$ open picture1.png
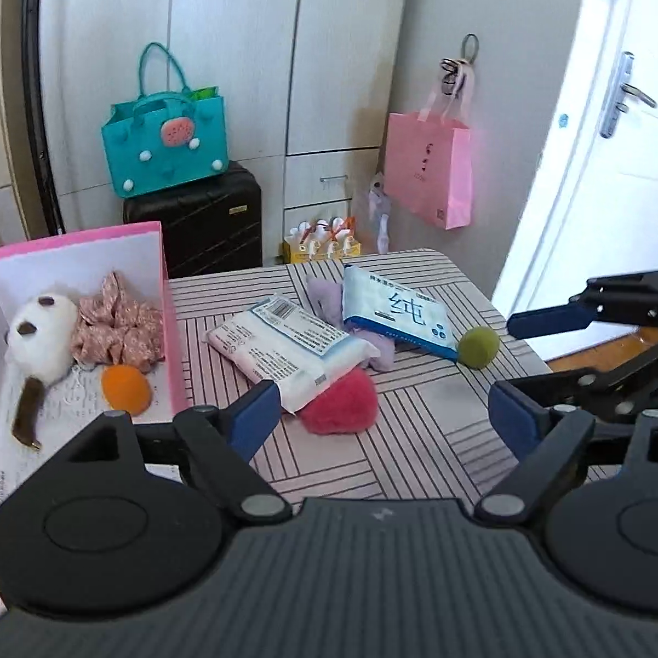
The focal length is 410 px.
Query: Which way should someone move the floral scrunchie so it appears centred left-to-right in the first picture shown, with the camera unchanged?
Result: right
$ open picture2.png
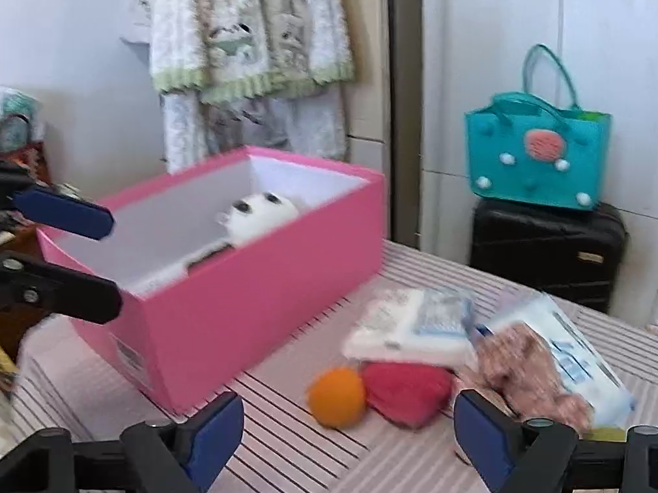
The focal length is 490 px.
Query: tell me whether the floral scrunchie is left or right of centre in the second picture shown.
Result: right
